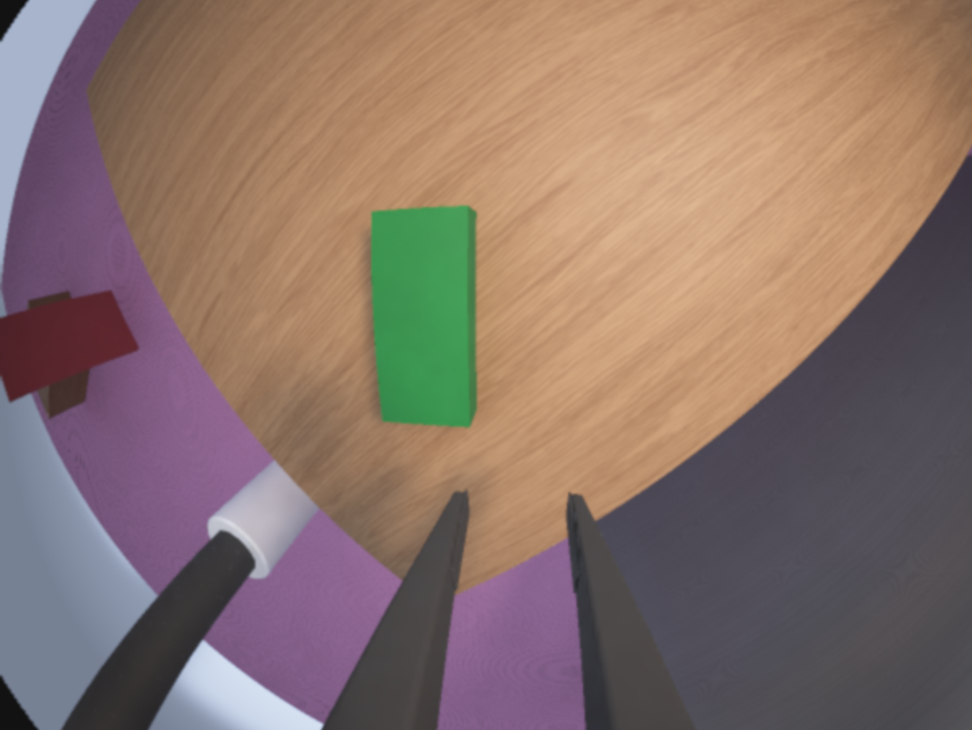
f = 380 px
end effector to the block axial:
0.092m
end effector to the spot at pixel <464, 471> axial:
0.106m
end effector to the spot at pixel <598, 346> axial:
0.116m
end effector to the spot at pixel <674, 214> axial:
0.126m
left-right and up-down from the gripper axis to the block:
0.054m to the left, 0.051m up
